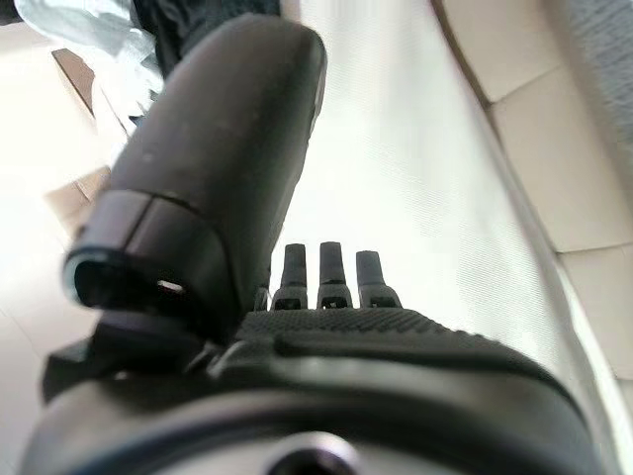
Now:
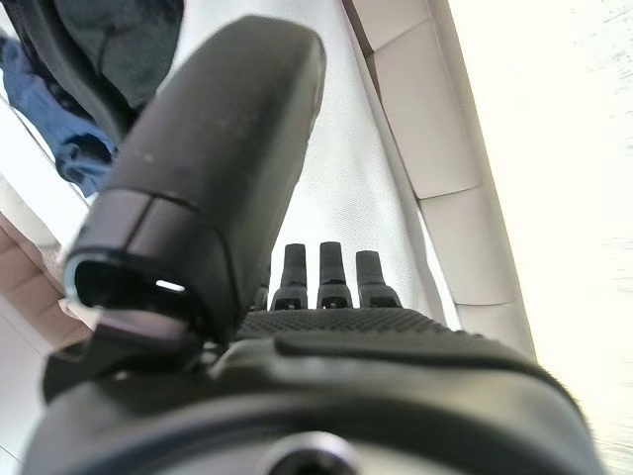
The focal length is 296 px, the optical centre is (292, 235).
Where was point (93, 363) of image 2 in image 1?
on the gripper
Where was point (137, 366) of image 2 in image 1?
on the gripper
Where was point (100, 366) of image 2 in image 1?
on the gripper
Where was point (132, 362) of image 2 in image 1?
on the gripper
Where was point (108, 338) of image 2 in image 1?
on the gripper
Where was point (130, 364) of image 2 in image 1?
on the gripper
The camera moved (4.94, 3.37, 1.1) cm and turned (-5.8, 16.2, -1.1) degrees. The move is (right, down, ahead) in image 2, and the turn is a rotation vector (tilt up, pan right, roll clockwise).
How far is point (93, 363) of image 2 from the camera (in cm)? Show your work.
In image 1: it moves with the camera, so can't triangulate
Estimated depth ≈ 5.2 cm
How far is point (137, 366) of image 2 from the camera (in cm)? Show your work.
In image 1: it moves with the camera, so can't triangulate
Estimated depth ≈ 5.2 cm
